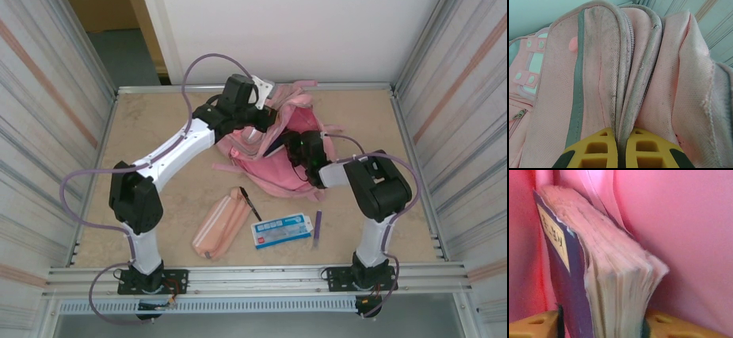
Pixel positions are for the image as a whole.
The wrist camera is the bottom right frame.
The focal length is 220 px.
Distance, please: fingertips to the book seen at 606,275. Measure in centimetres.
4.0

